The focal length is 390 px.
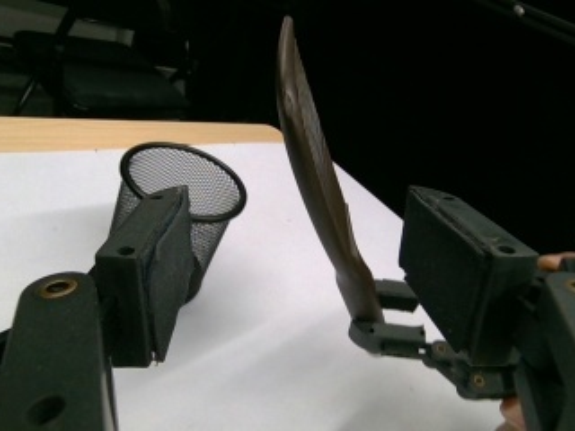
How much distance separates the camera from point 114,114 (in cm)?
100.6

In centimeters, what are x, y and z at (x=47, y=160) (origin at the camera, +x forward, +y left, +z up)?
(37.0, 23.4, 5.3)

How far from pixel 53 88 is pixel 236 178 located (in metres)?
0.872

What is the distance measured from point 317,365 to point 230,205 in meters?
0.151

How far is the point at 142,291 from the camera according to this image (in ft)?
0.238

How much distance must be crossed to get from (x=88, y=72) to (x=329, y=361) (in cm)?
102.5

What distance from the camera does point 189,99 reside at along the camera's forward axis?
50.43 inches

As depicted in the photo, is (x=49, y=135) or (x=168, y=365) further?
(x=49, y=135)

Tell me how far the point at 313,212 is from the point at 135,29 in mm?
1023

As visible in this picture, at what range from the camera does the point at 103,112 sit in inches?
38.52

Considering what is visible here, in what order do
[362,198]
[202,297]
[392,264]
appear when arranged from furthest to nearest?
[362,198], [392,264], [202,297]

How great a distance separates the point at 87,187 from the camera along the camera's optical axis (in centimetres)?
36.5

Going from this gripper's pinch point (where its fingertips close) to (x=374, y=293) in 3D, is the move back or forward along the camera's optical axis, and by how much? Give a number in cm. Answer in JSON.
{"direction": "forward", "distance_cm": 9.0}

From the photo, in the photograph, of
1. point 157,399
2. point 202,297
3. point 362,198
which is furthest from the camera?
point 362,198

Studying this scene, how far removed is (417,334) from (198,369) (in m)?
0.153

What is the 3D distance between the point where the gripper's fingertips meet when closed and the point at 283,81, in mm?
42

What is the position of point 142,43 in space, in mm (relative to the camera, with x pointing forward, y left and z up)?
(1437, 542, 644)

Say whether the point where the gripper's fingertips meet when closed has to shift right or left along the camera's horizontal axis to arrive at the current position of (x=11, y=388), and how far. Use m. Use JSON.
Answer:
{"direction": "left", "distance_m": 0.041}

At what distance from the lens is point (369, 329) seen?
21.8cm

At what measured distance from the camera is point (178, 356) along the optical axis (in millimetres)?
274

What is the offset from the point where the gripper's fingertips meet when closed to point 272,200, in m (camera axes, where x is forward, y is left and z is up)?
(0.387, 0.025, 0.021)

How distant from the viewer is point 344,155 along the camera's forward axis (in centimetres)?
139.1

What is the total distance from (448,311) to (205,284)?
27.5 centimetres

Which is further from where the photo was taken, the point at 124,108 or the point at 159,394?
the point at 124,108

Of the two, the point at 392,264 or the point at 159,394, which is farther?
the point at 392,264

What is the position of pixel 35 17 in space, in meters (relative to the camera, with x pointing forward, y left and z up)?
(1.345, 0.899, 0.708)

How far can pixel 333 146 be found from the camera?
141.5 centimetres
